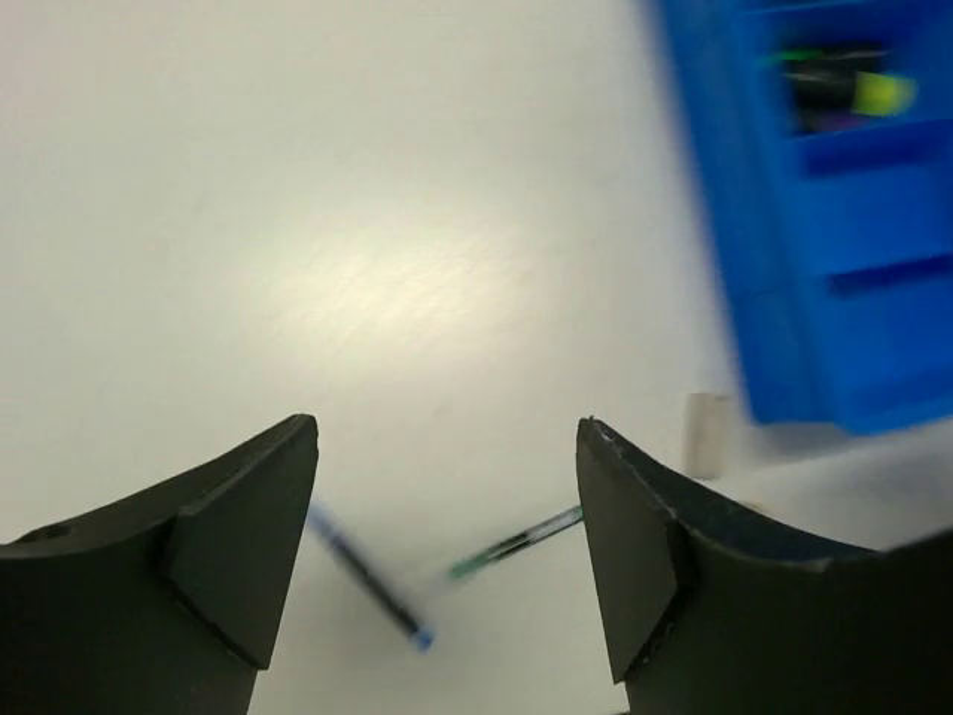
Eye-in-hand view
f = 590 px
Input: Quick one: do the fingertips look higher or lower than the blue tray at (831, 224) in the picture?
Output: lower
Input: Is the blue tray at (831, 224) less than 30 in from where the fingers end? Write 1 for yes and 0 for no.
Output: 1
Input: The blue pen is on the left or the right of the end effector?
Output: left
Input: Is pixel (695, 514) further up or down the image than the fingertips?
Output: down
